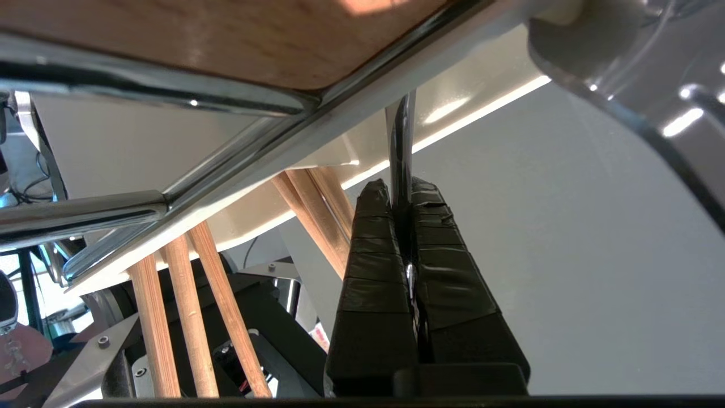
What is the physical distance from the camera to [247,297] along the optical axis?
0.472 m

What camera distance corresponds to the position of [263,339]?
432mm

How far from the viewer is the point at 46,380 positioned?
1.114 feet

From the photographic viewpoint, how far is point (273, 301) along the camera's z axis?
0.473m

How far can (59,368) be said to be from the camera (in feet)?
1.152

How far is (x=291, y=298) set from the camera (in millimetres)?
525

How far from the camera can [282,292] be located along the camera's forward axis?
1.708 feet
